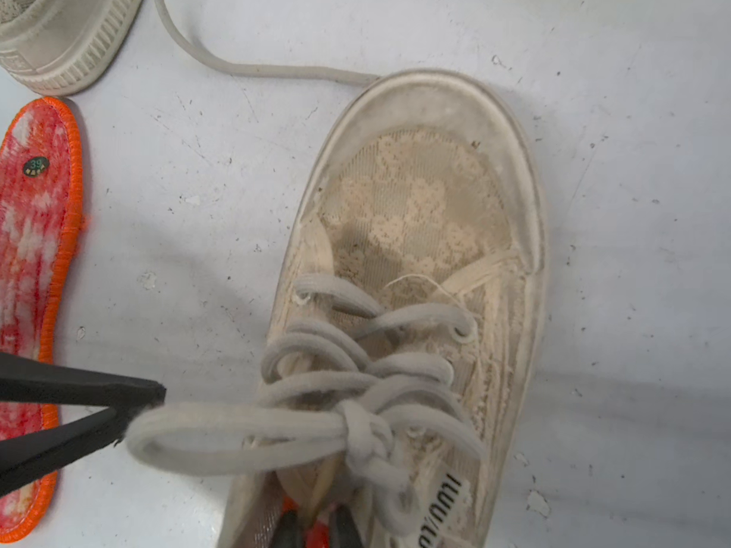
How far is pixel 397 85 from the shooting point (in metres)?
0.150

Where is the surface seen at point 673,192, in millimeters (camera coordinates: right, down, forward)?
(118, -29, 174)

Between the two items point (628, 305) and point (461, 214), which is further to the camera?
point (628, 305)

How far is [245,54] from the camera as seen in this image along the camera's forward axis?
0.223m

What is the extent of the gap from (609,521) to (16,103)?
1.266 feet

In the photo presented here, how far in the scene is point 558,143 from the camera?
185 mm

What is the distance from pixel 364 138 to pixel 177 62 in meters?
0.153

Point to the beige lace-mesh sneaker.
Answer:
(415,243)

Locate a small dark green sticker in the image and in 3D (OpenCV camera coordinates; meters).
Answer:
[37, 165], at (-0.199, -0.062, 0.223)

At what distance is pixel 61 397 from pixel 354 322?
99 mm

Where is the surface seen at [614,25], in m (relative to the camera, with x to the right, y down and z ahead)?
(0.105, -0.098, 0.194)

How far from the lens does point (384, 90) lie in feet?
0.497

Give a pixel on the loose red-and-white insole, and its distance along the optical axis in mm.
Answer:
[26,291], 199 mm

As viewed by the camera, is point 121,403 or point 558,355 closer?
point 121,403

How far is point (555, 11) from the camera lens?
0.200 metres

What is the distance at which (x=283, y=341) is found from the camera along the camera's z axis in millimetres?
109

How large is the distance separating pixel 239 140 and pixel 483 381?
16.4cm

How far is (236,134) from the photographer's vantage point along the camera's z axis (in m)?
0.212

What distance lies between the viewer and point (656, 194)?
0.573 feet
